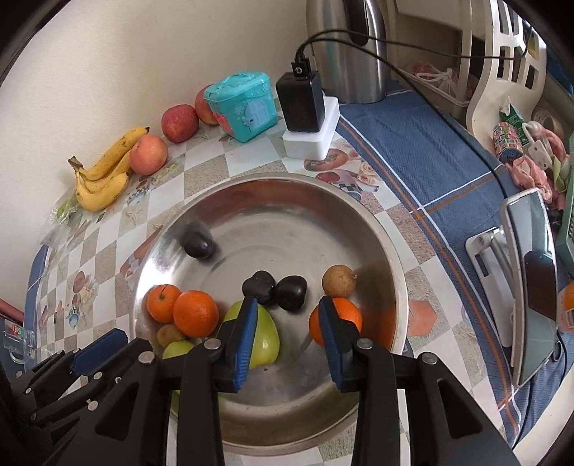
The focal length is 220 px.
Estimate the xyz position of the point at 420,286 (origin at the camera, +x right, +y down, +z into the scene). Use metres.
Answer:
(0.110, 0.032, 0.153)

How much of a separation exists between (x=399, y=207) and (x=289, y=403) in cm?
19.6

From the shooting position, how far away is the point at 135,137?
0.304m

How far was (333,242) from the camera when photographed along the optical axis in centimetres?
18.5

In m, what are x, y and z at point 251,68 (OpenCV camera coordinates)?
(-0.070, -0.363, 0.335)

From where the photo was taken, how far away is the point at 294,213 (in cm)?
20.3

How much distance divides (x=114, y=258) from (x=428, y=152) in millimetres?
449

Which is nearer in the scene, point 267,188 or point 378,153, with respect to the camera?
point 267,188

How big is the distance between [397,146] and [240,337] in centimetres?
26.7

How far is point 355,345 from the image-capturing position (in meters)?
0.076

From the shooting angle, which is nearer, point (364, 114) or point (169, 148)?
point (364, 114)

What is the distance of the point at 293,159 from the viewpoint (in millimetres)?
250

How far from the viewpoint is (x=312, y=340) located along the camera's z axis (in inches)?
6.19

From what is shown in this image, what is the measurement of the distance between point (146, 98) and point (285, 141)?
0.346m

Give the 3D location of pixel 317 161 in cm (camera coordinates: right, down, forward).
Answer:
(3.7, -10.0, 24.2)

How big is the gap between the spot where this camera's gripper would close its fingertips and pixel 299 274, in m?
0.057

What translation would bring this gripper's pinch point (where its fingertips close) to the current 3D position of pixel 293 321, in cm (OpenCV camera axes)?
(0.5, 2.3, 3.8)

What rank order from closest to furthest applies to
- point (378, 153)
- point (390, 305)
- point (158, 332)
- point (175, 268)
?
point (390, 305) < point (158, 332) < point (175, 268) < point (378, 153)

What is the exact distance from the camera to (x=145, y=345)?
0.116 meters

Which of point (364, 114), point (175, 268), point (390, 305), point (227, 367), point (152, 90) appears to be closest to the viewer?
point (227, 367)

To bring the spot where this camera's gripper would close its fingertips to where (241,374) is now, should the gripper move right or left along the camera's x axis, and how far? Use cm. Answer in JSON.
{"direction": "left", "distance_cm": 1.7}

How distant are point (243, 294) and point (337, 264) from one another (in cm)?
8.0

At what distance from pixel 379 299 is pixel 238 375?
0.369ft

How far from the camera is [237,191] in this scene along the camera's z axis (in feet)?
0.678

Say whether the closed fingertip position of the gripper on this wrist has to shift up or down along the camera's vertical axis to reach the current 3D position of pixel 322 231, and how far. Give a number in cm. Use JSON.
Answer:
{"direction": "up", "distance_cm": 5.0}

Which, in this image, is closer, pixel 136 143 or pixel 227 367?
pixel 227 367

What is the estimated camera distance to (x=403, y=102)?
27.3 cm
